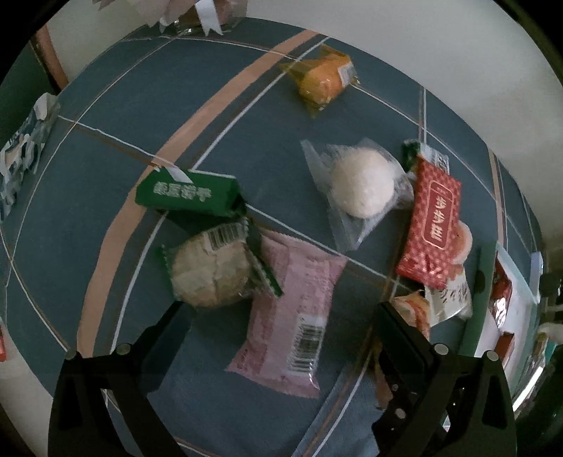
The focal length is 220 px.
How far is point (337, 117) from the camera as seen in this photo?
0.200m

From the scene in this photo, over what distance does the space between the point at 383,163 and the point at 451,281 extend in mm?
132

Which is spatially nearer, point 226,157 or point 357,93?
point 226,157

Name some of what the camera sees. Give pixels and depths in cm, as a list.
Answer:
- barcode [306,348]: 11.6 cm
- blue cloth [106,148]: 15.8 cm
- green-edged wrapper [211,267]: 12.6 cm
- green box [187,193]: 12.0 cm

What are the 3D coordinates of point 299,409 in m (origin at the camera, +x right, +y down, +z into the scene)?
(0.016, 0.134, 0.135)

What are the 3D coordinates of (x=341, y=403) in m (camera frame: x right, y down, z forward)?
(0.051, 0.136, 0.139)

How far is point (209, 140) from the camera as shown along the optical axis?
17.3 cm

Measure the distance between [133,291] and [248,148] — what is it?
0.504 feet

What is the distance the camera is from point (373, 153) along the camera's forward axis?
0.142 meters

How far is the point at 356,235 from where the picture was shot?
14.3 cm

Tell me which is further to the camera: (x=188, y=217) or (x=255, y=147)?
(x=255, y=147)

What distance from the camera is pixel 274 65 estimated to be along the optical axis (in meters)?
0.210

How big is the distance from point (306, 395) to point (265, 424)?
5.3cm

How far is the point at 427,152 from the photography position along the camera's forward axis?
17.8 centimetres

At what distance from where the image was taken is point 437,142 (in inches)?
8.73

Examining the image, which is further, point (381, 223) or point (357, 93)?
point (357, 93)

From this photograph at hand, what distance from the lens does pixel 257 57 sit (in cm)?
21.2

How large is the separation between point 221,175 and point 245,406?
0.169 metres
